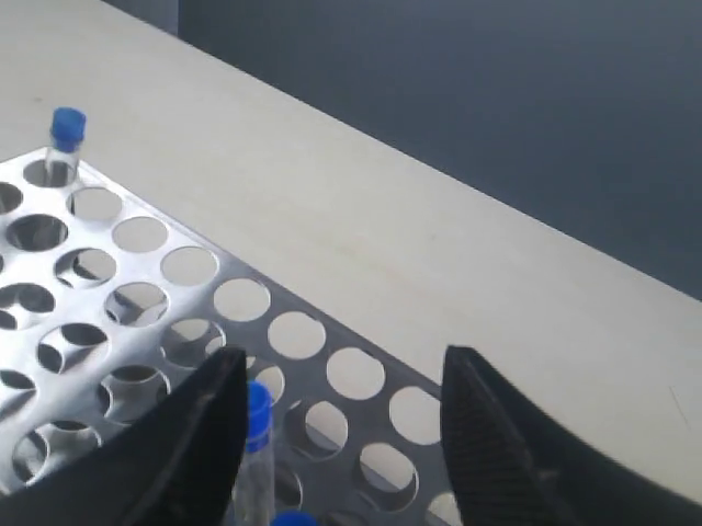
Quick one: is the rack at (216, 281) leftward of the tool tip? yes
Tell me how much farther the gripper must advance to line up with the rack at (216, 281). Use inches. about 3.6 inches
